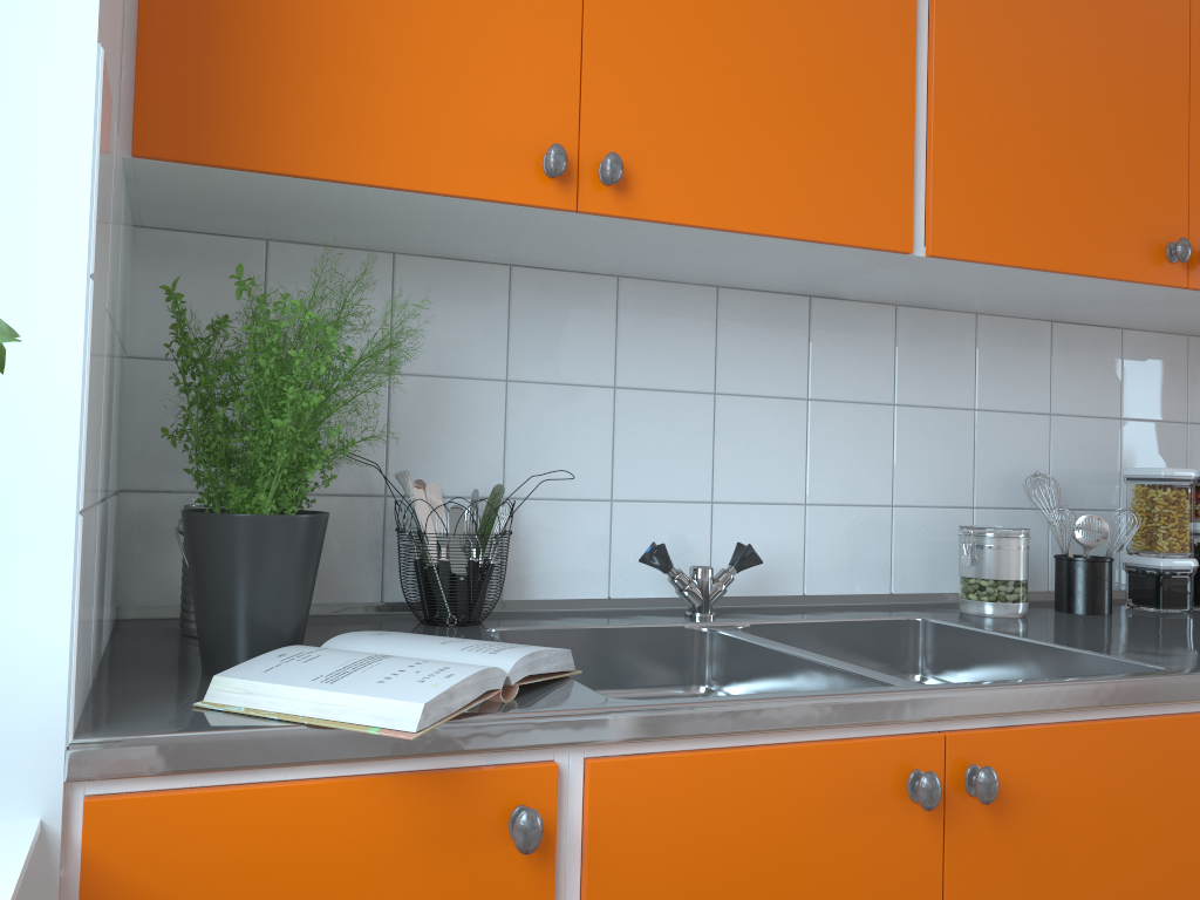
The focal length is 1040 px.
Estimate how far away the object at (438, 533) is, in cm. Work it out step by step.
Opposite edges: (438, 484), (442, 588)
Real size ≈ 15.5 cm
Size in pixels = √((442 − 438)² + (588 − 484)²) = 104 px
Depth = focal length × real size ÷ size in pixels = 1040 × 15.5 ÷ 104 = 155.0 cm
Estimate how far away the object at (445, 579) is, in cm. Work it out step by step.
Opposite edges: (436, 483), (448, 624)
Real size ≈ 20.8 cm
Size in pixels = √((448 − 436)² + (624 − 483)²) = 142 px
Depth = focal length × real size ÷ size in pixels = 1040 × 20.8 ÷ 142 = 152.3 cm
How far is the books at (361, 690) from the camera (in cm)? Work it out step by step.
Opposite edges: (196, 705), (573, 661)
Real size ≈ 37.8 cm
Size in pixels = √((573 − 196)² + (705 − 661)²) = 380 px
Depth = focal length × real size ÷ size in pixels = 1040 × 37.8 ÷ 380 = 103.5 cm
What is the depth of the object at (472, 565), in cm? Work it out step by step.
Opposite edges: (471, 502), (472, 616)
Real size ≈ 16.6 cm
Size in pixels = √((472 − 471)² + (616 − 502)²) = 114 px
Depth = focal length × real size ÷ size in pixels = 1040 × 16.6 ÷ 114 = 151.4 cm
